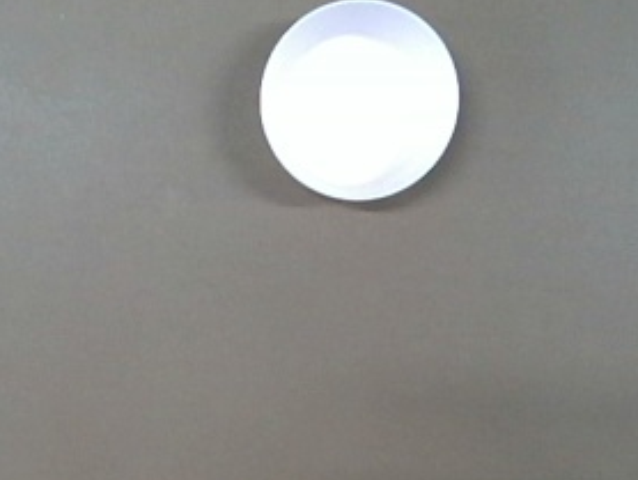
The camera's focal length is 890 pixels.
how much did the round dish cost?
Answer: can't tell from the photo
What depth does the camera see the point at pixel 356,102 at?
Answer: 0.593 m
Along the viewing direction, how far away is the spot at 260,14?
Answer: 0.599 m
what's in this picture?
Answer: a round white bowl or dish sits near the top of a plain grayish-brown surface.
